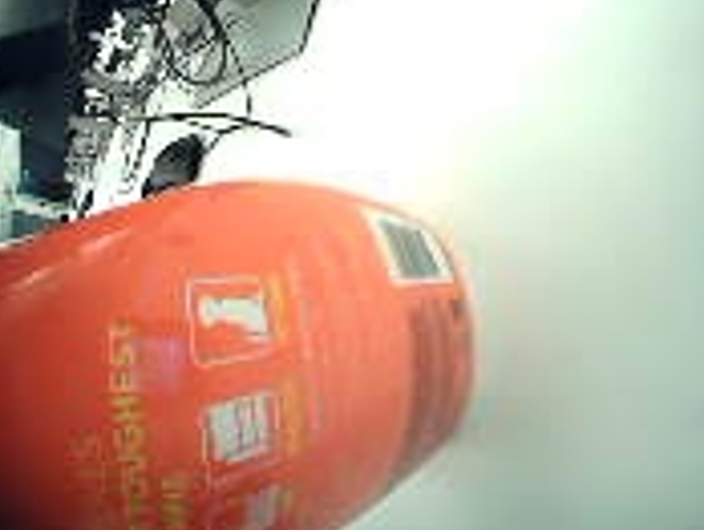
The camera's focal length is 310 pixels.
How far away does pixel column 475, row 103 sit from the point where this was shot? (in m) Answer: 0.13 metres
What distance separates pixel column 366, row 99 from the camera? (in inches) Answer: 7 inches
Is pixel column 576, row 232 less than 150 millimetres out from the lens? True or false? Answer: True
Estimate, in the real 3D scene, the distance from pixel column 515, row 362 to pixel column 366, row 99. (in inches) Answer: 6 inches
